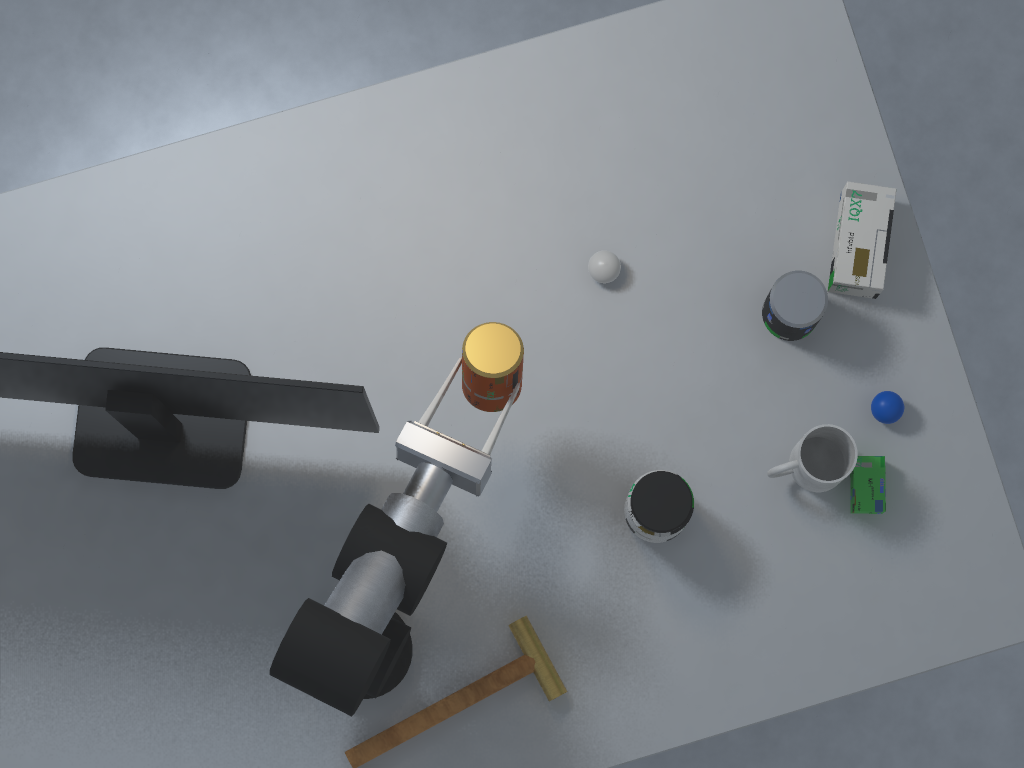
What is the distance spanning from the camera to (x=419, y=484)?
3037mm

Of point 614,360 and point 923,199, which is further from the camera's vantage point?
point 923,199

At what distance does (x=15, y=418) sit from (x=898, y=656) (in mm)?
1183

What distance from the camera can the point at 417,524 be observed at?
3.00 meters

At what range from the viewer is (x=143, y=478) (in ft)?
10.90

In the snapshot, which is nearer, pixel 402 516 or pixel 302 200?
pixel 402 516

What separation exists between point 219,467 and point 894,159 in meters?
0.97

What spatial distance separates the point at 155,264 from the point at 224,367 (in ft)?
0.55

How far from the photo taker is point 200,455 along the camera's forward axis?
3.33 m

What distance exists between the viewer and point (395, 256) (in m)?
3.38

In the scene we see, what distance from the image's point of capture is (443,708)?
3.26m

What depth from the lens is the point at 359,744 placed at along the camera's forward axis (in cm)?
326.6

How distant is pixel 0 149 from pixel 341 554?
149.3 cm

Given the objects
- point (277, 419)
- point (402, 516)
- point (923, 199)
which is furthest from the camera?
point (923, 199)

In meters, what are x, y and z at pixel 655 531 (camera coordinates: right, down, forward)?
(0.179, 0.184, 3.201)

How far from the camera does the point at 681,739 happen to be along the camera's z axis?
3.28 m

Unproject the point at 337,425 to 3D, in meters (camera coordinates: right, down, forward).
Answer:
(-0.218, 0.052, 3.209)

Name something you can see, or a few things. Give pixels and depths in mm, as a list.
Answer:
- ball (604, 266): 3330 mm
